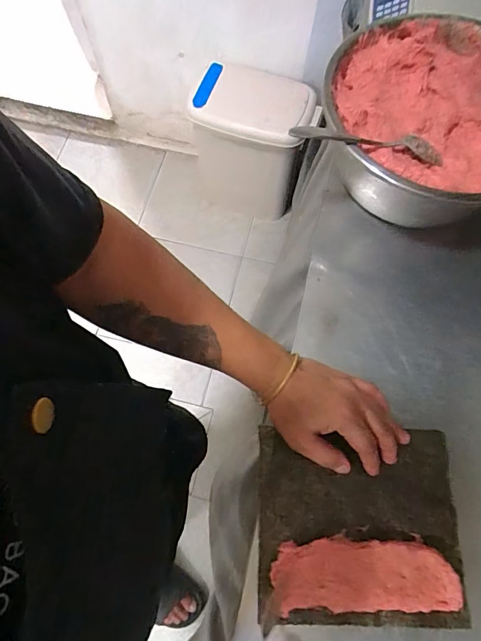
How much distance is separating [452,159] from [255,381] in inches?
14.14

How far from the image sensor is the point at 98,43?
1295 mm

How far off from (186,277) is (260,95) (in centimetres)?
106.2

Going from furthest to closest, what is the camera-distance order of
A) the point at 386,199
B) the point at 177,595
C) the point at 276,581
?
the point at 177,595
the point at 386,199
the point at 276,581

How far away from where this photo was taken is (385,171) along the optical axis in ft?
1.482

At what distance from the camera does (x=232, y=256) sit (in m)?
1.465

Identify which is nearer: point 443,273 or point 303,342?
point 303,342

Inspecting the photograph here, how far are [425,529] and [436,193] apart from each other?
0.356m

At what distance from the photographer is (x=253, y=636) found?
40.1 centimetres

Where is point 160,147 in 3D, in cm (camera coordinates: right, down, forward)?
(-29.5, -63.9, 154.8)

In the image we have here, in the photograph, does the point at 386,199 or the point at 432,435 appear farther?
the point at 386,199

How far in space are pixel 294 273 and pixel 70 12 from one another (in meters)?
1.165

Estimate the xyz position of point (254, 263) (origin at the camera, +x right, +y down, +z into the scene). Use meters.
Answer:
(0.050, -0.198, 1.456)

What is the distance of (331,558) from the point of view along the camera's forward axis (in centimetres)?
41.1

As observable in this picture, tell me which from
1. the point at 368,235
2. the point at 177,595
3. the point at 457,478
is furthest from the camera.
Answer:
the point at 177,595

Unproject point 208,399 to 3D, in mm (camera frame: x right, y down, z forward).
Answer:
(-96, 238, 1264)

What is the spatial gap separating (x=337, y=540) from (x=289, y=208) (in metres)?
1.206

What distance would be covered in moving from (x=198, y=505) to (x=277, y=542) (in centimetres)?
81.0

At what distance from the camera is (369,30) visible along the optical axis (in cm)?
52.9

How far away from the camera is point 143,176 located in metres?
1.568

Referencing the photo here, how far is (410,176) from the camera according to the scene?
468 millimetres

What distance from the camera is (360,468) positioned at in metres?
0.455

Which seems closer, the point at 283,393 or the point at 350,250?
the point at 283,393
